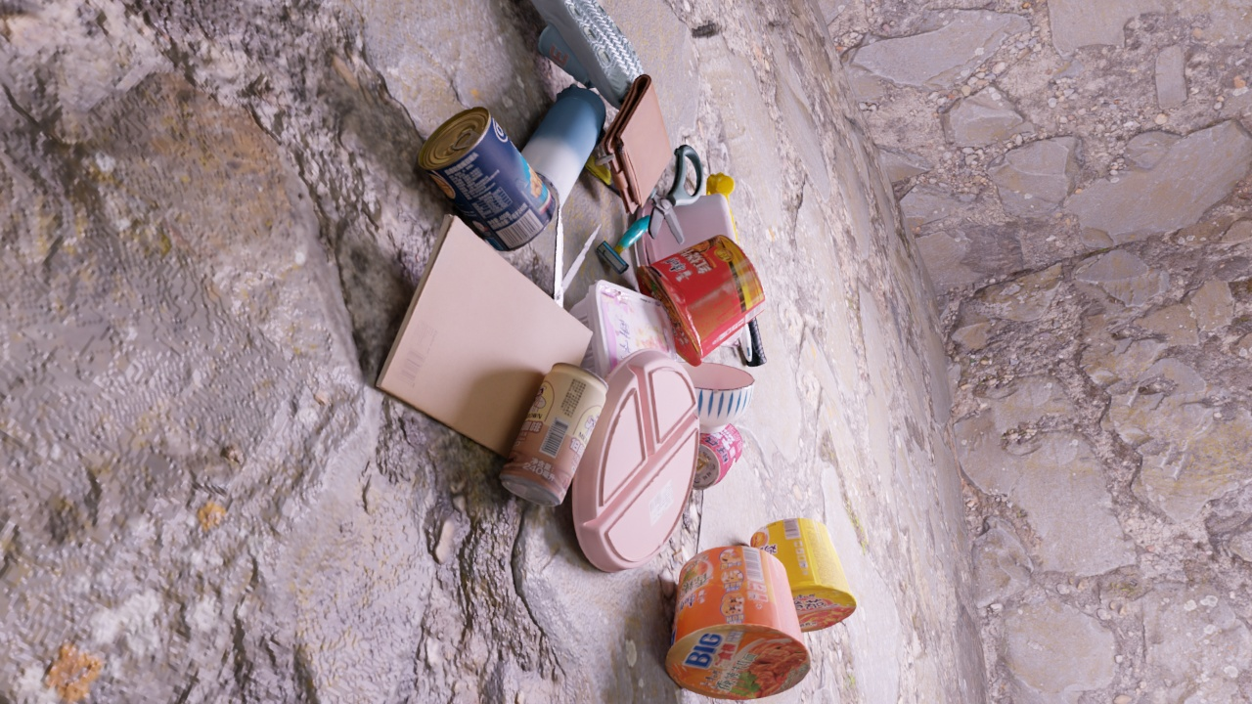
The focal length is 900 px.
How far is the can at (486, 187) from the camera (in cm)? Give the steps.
Edges: (442, 123), (535, 238)
Physical size ~ 13.2 cm
Apparent size = sqrt((535 - 442)**2 + (238 - 123)**2) = 148 px
Distance from the camera = focal length * physical size / apparent size = 900 * 13.2 / 148 = 80.3 cm
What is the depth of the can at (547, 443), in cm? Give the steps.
Edges: (584, 368), (526, 499)
Physical size ~ 12.5 cm
Apparent size = sqrt((584 - 526)**2 + (499 - 368)**2) = 143 px
Distance from the camera = focal length * physical size / apparent size = 900 * 12.5 / 143 = 78.7 cm
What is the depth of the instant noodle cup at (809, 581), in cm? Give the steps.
Edges: (777, 520), (839, 622)
Physical size ~ 15.7 cm
Apparent size = sqrt((839 - 777)**2 + (622 - 520)**2) = 119 px
Distance from the camera = focal length * physical size / apparent size = 900 * 15.7 / 119 = 118.7 cm
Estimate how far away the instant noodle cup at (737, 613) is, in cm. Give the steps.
Edges: (737, 545), (737, 699)
Physical size ~ 16.7 cm
Apparent size = 699 - 545 = 154 px
Distance from the camera = focal length * physical size / apparent size = 900 * 16.7 / 154 = 97.6 cm
